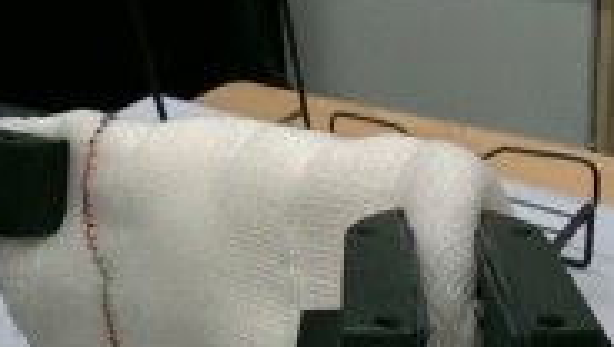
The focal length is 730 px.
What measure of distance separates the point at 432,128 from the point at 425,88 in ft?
3.946

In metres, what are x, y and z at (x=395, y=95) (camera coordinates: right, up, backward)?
(0.232, 0.201, -1.876)

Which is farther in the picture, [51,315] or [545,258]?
[51,315]

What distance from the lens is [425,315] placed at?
0.280 feet

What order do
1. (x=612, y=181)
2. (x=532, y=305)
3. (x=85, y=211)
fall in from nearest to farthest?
(x=532, y=305) < (x=85, y=211) < (x=612, y=181)

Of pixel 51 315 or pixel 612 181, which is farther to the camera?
pixel 612 181

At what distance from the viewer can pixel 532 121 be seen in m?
1.637

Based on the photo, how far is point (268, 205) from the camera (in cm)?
13.3

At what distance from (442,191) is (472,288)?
0.061 ft

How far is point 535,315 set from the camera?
7.5 centimetres

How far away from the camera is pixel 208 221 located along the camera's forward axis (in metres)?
0.144

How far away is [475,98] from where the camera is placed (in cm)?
171.2

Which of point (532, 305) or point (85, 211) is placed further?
point (85, 211)

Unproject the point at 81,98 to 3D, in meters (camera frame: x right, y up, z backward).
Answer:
(-0.495, 0.164, -1.680)

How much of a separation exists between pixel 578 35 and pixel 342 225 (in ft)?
4.879

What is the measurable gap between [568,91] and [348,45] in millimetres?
602

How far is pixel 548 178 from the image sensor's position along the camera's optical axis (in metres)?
0.512

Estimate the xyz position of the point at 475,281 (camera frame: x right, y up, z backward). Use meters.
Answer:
(0.023, -0.015, -0.097)

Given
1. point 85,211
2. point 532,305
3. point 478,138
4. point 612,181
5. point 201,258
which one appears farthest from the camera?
point 478,138

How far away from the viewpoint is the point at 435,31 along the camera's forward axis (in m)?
1.705

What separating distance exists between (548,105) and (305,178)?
1.565m

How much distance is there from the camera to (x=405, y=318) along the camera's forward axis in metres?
0.075

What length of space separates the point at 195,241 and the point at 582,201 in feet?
1.182
